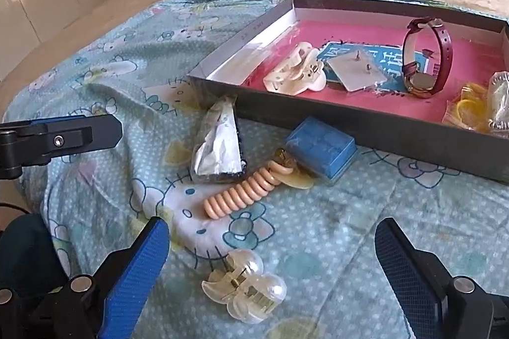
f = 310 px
Suppose the box at pixel 386,119 gets flicked horizontally so it crosses the whole picture before leaving. Does it go left or right? Format: JSON Answer: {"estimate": "left"}
Is it false that the red-strapped watch sits left of the photo's centre? Format: JSON Answer: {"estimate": "yes"}
